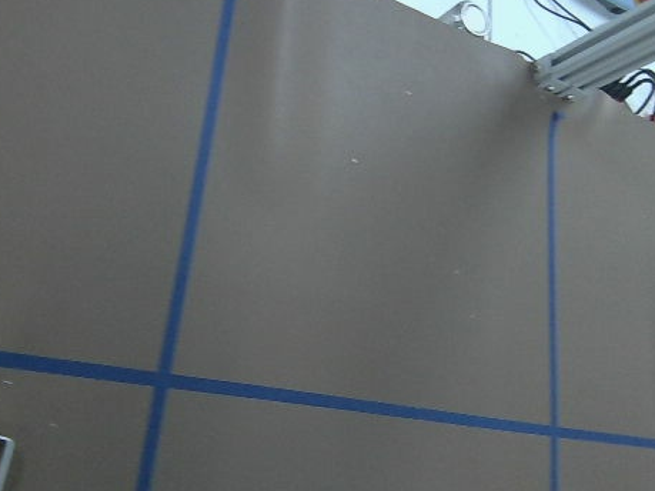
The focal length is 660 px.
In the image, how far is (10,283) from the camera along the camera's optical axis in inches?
16.87

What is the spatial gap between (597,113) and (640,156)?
3.90 inches

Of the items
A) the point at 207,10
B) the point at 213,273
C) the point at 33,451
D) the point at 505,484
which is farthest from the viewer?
the point at 505,484

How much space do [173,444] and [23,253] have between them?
6.71 inches

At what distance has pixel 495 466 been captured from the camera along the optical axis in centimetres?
65.3

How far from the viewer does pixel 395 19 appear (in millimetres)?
681

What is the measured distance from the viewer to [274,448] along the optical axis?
52.0cm

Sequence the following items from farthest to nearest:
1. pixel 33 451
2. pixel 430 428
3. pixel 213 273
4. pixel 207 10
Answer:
pixel 430 428 > pixel 207 10 > pixel 213 273 > pixel 33 451

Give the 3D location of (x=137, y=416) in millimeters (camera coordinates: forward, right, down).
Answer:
(462, -133, 120)

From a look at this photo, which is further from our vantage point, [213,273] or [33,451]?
[213,273]

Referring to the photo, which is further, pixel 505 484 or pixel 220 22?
pixel 505 484

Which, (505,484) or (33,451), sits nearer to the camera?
(33,451)

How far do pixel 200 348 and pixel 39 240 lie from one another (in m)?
0.140

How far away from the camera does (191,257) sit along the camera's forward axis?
1.658ft

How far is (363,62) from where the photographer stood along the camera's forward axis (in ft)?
2.114

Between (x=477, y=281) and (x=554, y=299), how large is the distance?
0.121 m

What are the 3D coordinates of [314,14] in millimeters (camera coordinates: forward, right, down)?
(618, -12, -217)

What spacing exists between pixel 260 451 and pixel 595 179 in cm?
55.8

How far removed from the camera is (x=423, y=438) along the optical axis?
606 mm

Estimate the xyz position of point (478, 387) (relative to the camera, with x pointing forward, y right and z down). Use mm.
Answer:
(659, 148, 139)

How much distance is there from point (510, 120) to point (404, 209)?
0.680 ft

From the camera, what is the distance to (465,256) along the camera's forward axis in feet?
2.232

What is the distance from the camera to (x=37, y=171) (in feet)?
1.476
